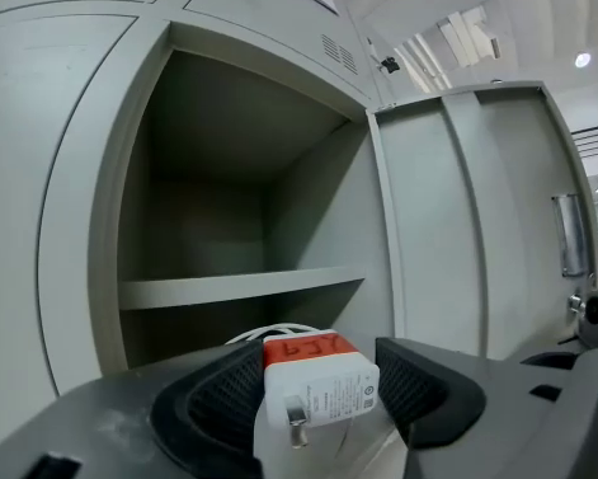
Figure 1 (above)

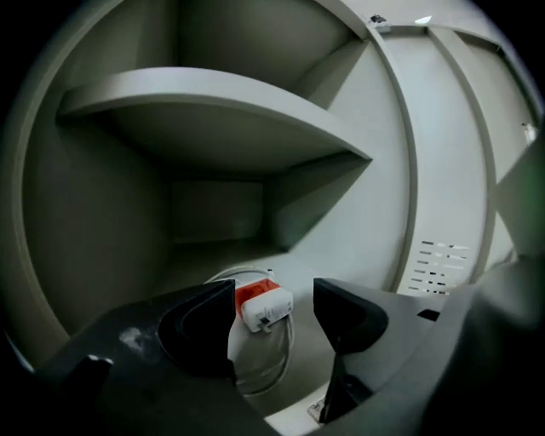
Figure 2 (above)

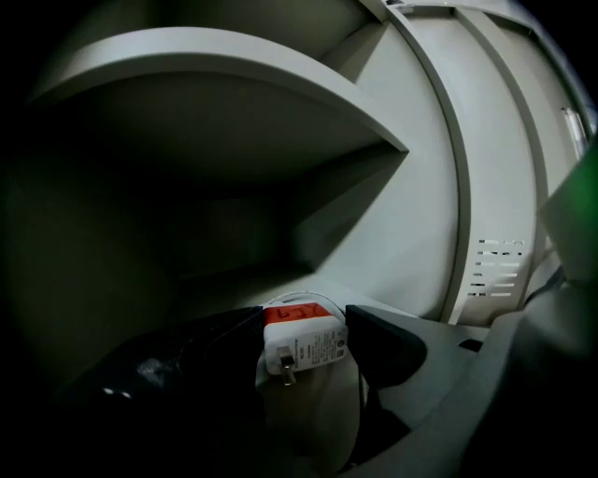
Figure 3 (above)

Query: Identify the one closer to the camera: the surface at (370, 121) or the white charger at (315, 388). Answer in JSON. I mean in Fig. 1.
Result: {"result": "white charger at (315, 388)"}
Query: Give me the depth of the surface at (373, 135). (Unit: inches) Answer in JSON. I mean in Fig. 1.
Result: {"result_in": 8.6}
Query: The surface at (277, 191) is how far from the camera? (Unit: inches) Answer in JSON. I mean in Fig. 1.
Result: {"result_in": 19.2}
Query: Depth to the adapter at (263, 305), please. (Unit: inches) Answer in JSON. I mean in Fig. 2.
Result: {"result_in": 4.4}
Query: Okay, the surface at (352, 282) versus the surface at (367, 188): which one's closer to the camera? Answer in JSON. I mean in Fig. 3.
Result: {"result": "surface at (367, 188)"}
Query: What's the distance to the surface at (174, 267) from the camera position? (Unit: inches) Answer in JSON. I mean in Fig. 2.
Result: {"result_in": 8.2}
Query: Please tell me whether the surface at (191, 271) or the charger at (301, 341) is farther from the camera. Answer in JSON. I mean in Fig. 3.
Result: {"result": "surface at (191, 271)"}
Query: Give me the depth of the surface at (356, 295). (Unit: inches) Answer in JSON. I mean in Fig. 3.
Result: {"result_in": 8.1}
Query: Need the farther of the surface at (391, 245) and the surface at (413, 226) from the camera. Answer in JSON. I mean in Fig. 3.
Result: {"result": "surface at (391, 245)"}
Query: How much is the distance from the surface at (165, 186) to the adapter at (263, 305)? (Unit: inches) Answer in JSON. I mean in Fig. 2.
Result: {"result_in": 14.4}
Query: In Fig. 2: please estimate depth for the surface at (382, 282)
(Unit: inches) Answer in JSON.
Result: {"result_in": 4.9}
